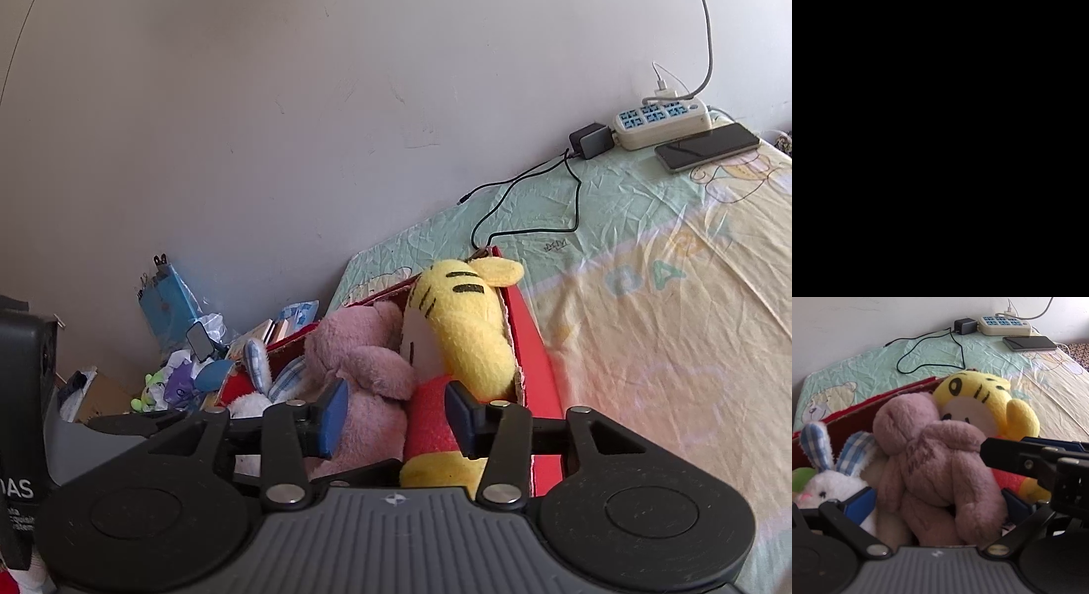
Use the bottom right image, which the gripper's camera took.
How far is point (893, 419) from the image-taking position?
6.40 inches

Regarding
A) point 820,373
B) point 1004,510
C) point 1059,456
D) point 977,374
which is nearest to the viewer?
point 1059,456

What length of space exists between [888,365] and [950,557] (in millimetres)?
515

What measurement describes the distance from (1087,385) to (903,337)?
542mm

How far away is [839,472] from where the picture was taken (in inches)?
5.90

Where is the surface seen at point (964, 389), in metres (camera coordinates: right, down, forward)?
(0.022, -0.051, 0.184)

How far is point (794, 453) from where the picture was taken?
211mm

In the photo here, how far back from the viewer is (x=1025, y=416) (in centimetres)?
15.6

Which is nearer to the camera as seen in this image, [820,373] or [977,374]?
[977,374]

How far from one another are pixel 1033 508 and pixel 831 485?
0.439ft

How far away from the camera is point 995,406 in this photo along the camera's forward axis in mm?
170

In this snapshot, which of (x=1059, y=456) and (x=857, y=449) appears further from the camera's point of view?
(x=857, y=449)

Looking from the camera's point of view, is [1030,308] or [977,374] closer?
[977,374]

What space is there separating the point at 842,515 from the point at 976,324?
0.647 m

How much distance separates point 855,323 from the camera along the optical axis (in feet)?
1.544

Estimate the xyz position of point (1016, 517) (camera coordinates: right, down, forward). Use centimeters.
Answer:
(4.5, 4.2, 11.0)

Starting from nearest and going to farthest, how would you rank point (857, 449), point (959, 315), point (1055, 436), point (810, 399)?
1. point (857, 449)
2. point (1055, 436)
3. point (810, 399)
4. point (959, 315)

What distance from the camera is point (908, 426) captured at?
16.3 cm

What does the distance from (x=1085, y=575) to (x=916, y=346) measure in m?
0.601

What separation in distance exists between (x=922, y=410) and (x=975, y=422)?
0.158ft

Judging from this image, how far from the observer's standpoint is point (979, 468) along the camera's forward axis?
0.472ft

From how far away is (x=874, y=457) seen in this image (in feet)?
0.565

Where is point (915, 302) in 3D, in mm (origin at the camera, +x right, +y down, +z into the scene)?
(-73, -414, 490)
